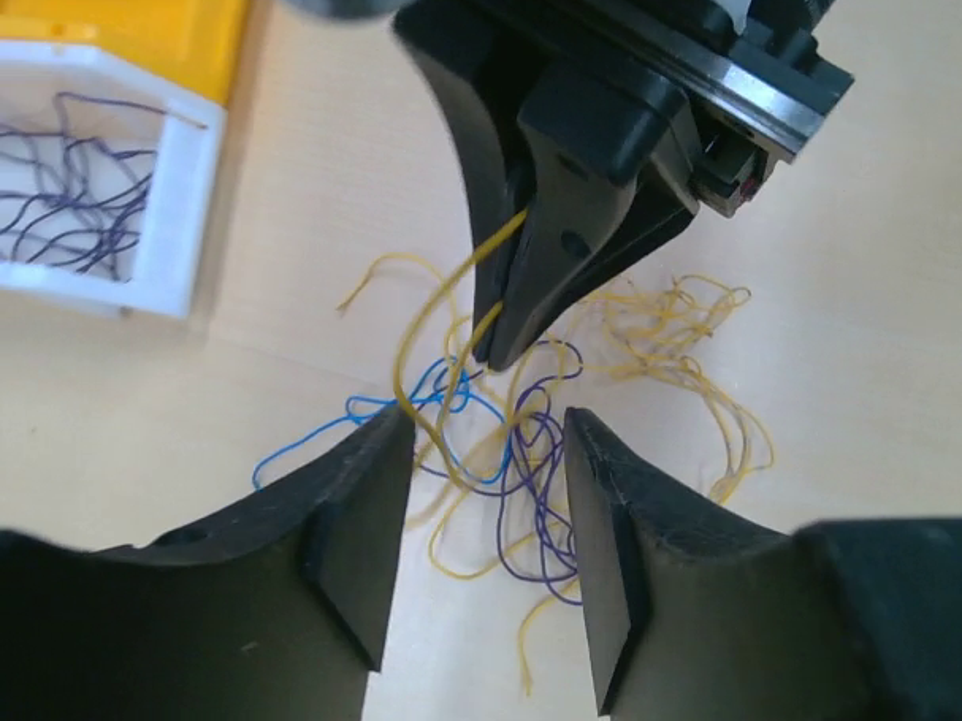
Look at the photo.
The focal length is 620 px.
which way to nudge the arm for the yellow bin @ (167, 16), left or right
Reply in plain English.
In this image, the yellow bin @ (167, 16) sits on the gripper's left.
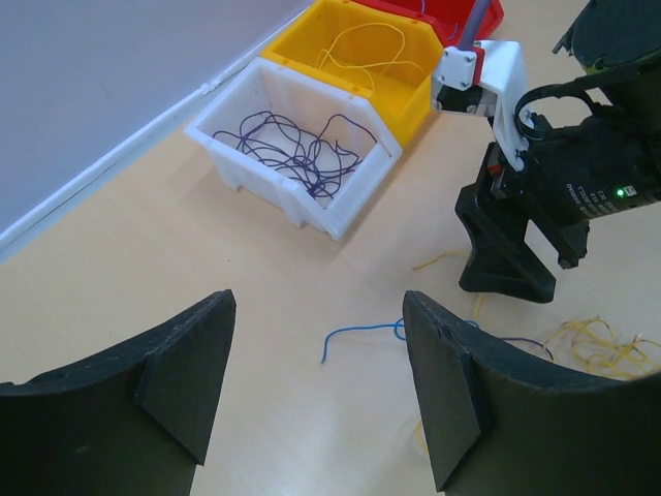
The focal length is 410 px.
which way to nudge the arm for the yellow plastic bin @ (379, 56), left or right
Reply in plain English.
In this image, the yellow plastic bin @ (379, 56) sits on the gripper's right.
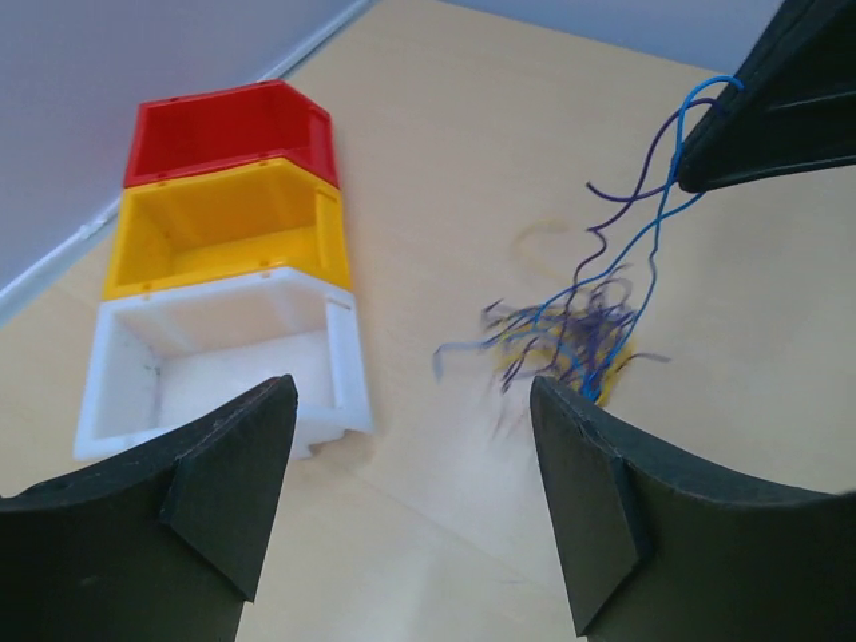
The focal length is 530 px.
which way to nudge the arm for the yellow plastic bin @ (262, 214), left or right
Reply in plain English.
In this image, the yellow plastic bin @ (262, 214) sits on the gripper's left.
